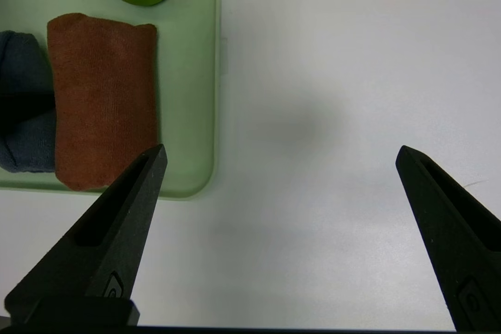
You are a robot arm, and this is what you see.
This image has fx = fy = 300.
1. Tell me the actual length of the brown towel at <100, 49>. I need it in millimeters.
131
